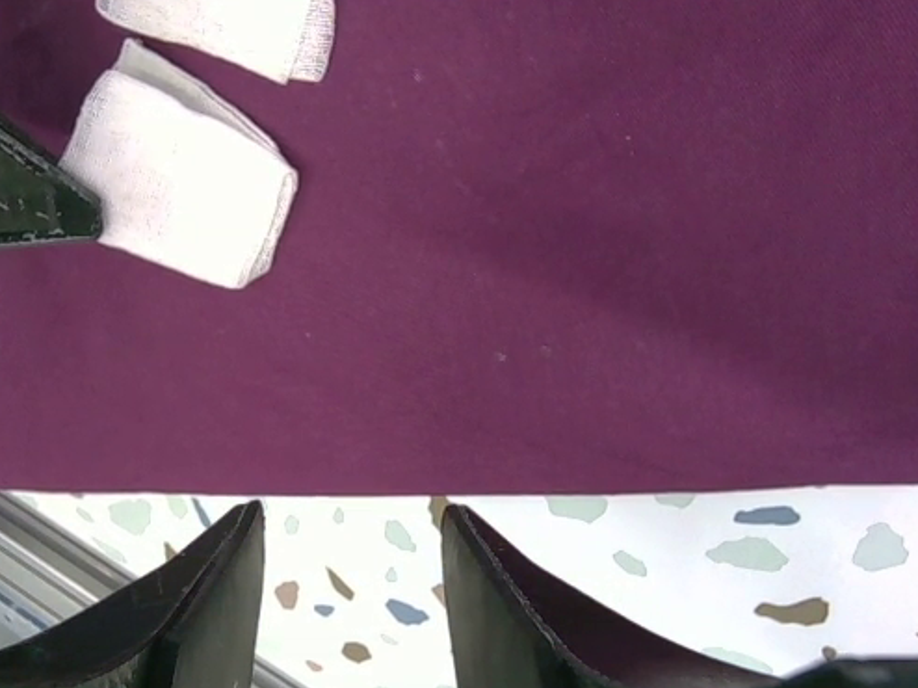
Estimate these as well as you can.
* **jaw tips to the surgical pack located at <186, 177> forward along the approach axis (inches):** 5
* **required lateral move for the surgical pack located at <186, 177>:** left
